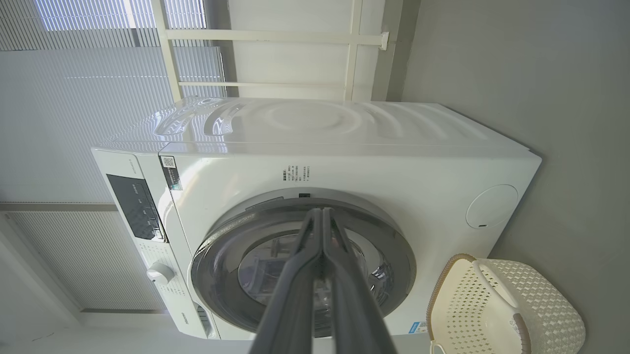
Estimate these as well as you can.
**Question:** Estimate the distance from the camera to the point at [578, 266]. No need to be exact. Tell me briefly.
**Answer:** 36cm or so.

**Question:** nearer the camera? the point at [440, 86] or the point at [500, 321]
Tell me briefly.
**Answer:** The point at [500, 321].

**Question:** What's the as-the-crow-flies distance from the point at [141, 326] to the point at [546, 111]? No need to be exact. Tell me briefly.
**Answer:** Just about 221cm.

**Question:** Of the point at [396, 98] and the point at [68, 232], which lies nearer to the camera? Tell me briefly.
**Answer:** That's the point at [396, 98].

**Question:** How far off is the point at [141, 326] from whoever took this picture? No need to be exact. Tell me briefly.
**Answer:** Its depth is about 152cm.

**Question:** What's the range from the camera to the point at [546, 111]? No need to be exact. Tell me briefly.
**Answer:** Around 42cm.

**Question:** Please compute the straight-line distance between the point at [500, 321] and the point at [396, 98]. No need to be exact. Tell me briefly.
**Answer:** It's about 82cm.

